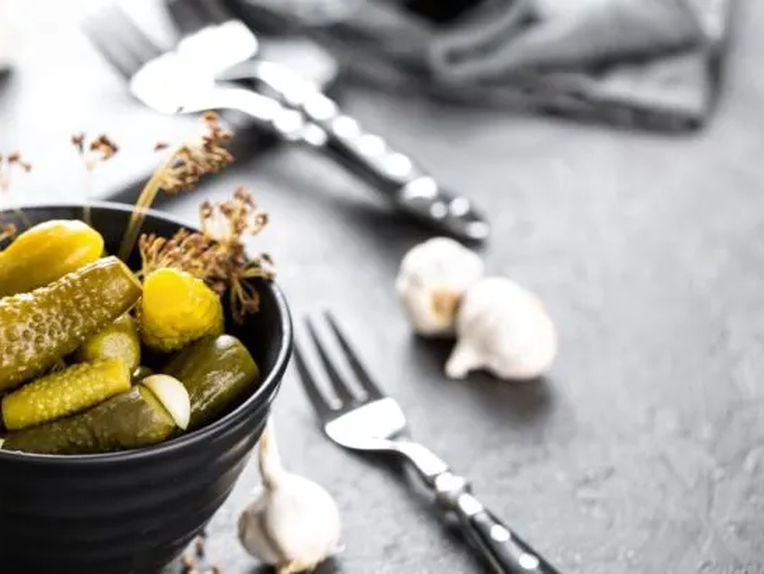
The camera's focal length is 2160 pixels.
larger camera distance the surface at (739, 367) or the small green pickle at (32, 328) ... the surface at (739, 367)
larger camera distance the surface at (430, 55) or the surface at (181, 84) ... the surface at (430, 55)
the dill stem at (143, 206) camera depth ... 25 in
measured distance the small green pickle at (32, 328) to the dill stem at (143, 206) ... 3 in
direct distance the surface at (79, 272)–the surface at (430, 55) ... 15 in
